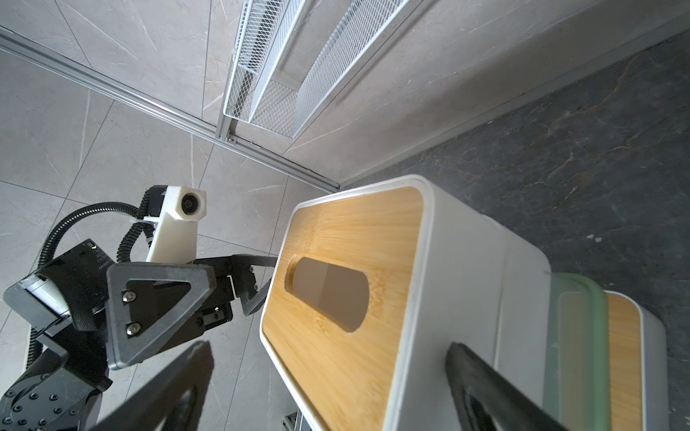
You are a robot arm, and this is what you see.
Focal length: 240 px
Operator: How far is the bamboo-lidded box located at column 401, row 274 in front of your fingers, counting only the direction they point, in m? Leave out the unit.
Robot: 0.019
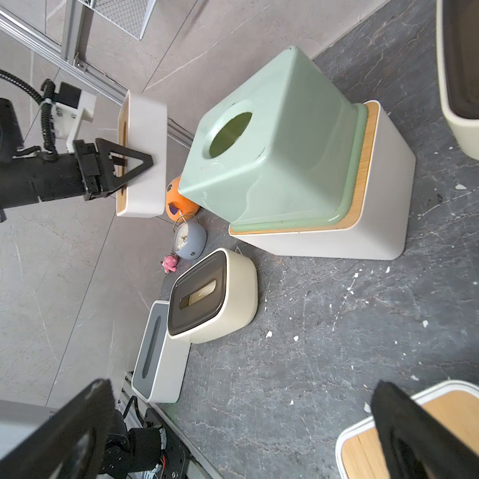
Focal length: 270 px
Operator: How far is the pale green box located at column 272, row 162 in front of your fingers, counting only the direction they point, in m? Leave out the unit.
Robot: 0.152
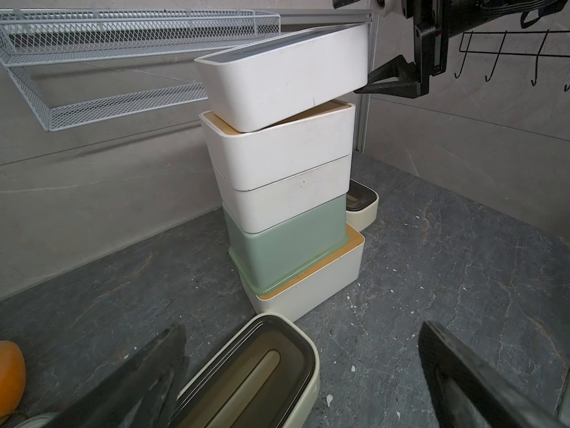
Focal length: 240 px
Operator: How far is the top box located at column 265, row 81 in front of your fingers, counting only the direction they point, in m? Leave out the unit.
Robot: 0.184
